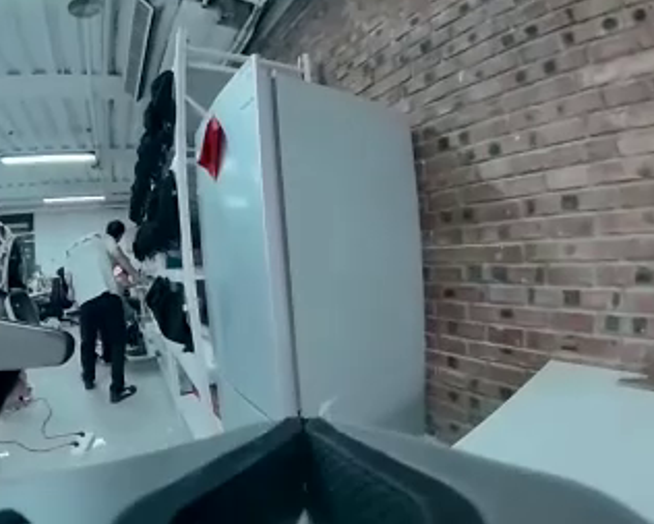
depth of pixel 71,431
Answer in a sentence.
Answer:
The depth of pixel 71,431 is 153.8cm.
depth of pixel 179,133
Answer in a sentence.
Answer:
The depth of pixel 179,133 is 102.4cm.
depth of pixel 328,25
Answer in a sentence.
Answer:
The depth of pixel 328,25 is 132.9cm.
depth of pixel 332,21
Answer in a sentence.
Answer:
The depth of pixel 332,21 is 130.0cm.
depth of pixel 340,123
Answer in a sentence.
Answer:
The depth of pixel 340,123 is 77.9cm.
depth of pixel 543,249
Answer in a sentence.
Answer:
The depth of pixel 543,249 is 73.8cm.
